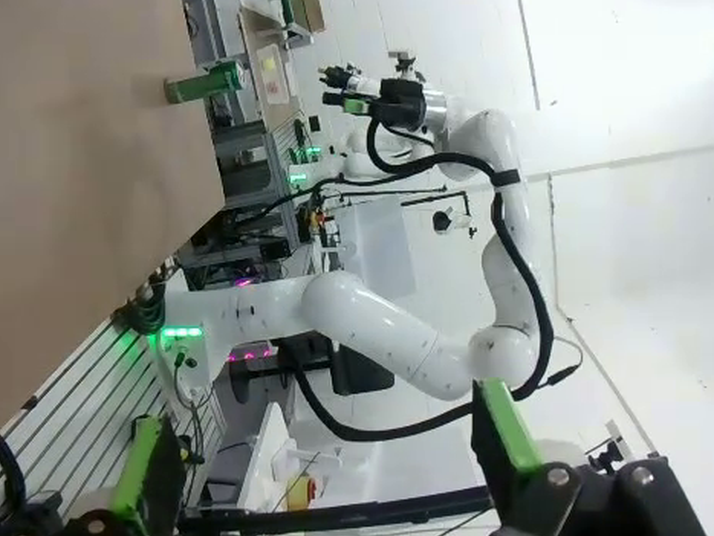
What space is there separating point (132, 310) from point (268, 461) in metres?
0.521

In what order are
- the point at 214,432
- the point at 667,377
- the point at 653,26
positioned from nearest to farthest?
the point at 214,432 < the point at 667,377 < the point at 653,26

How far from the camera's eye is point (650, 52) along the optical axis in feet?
13.635

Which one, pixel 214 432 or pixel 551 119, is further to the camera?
pixel 551 119

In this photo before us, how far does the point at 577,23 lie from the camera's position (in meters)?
4.134

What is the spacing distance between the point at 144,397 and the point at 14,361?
1.693ft

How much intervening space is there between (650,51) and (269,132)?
142.84 inches

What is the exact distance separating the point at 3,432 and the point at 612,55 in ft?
16.214

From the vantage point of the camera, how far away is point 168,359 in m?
1.004

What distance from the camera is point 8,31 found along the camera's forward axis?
45.5 cm

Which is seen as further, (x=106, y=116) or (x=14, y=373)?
(x=106, y=116)

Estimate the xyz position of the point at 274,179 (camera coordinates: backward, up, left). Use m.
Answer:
(-2.718, 0.442, 0.409)

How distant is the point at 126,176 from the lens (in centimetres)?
70.7

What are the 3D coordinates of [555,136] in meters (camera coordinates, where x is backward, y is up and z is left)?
(-4.489, 1.109, -1.730)

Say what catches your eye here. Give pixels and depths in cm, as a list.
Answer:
- can [202,86]: 89.4 cm

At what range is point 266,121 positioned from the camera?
2.518 m

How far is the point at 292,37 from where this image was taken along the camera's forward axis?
3148 millimetres

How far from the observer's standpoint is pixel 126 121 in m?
0.723
